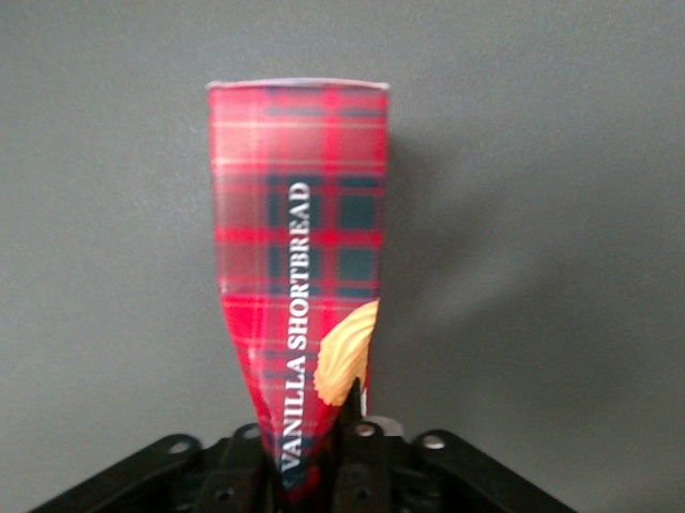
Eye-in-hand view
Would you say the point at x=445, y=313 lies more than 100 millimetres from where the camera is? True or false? True.
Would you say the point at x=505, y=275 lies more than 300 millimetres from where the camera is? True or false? False.
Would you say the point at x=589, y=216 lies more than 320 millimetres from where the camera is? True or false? False.
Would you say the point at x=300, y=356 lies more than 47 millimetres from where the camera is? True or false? True.
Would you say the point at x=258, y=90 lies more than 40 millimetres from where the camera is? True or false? True.
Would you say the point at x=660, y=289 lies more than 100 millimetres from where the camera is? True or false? True.
